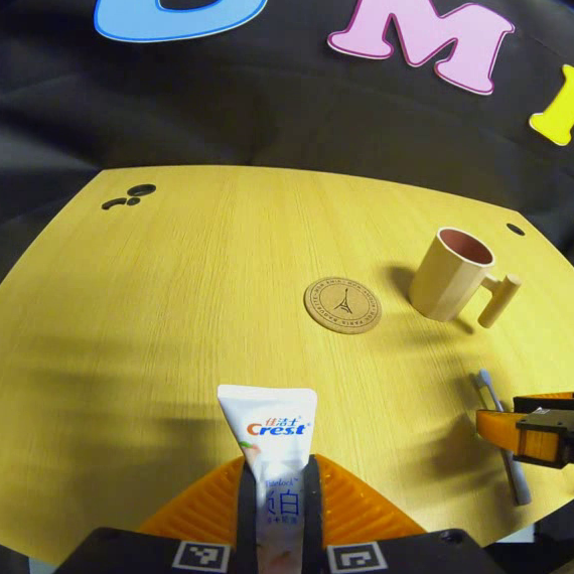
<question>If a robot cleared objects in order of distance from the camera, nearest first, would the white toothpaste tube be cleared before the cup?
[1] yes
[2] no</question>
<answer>1</answer>
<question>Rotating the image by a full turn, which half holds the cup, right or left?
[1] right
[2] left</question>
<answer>1</answer>
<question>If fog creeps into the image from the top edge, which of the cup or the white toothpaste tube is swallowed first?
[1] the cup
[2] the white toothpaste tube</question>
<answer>1</answer>
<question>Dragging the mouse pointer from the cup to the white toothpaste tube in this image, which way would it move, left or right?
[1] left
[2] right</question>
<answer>1</answer>
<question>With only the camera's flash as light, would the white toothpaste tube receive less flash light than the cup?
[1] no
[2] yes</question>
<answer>1</answer>
